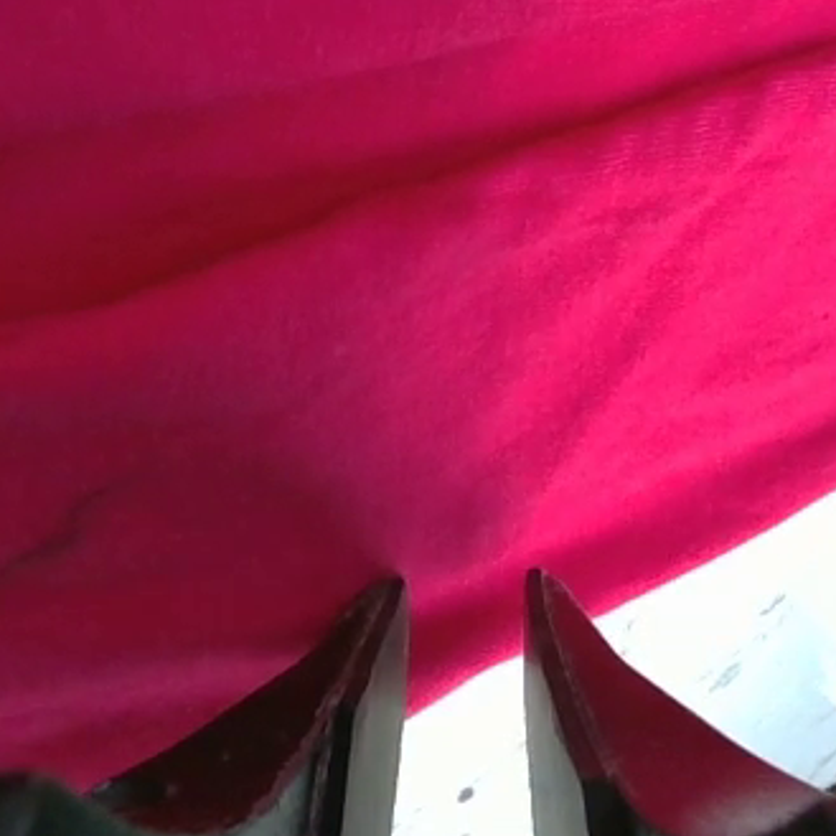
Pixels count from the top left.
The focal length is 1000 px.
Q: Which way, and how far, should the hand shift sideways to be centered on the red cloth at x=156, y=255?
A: left 2.9cm
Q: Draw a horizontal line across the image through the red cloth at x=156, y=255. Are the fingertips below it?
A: yes
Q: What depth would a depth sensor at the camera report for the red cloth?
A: approximately 9.7cm
